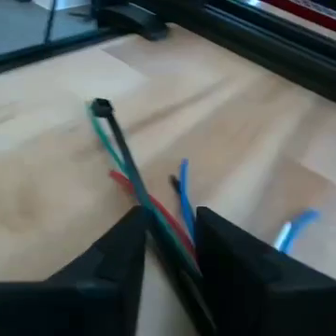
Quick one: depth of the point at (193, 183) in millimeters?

about 137 mm

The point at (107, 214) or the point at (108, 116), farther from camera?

the point at (108, 116)

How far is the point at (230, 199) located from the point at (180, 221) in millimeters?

about 28 mm

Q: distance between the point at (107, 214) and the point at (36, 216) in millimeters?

about 26 mm

